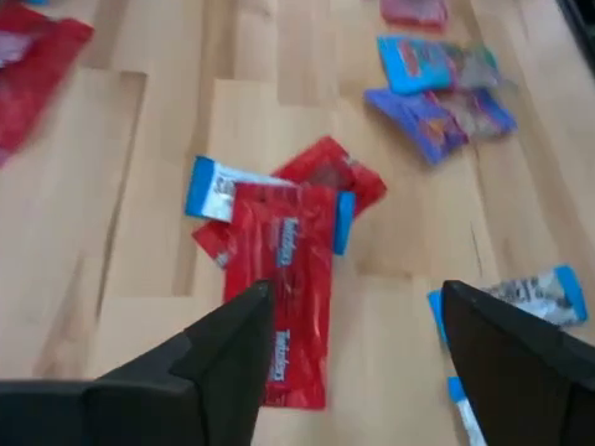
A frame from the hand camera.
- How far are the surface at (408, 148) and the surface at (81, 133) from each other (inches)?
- 8.1 inches.
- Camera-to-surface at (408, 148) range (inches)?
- 10.7 inches.
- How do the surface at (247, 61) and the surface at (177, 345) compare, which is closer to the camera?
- The surface at (177, 345).
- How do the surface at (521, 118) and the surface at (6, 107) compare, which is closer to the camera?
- The surface at (6, 107).
